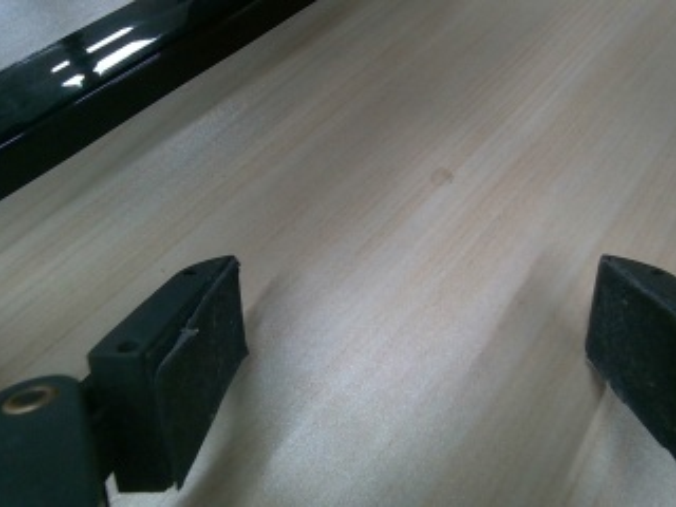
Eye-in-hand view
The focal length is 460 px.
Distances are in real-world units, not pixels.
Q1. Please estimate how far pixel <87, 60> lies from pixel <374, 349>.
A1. The straight-line distance between pixel <87, 60> and pixel <374, 349> is 12cm.

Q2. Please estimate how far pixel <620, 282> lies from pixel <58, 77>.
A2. The straight-line distance between pixel <620, 282> and pixel <58, 77> is 15cm.

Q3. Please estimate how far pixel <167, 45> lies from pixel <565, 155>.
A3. The straight-line distance between pixel <167, 45> and pixel <565, 155> is 12cm.

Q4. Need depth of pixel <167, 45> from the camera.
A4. In camera coordinates, pixel <167, 45> has a depth of 14cm.

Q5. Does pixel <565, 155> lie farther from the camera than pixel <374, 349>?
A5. yep

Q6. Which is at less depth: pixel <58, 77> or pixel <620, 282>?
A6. The nearer to the camera, of pixel <58, 77> and pixel <620, 282>, is pixel <620, 282>.

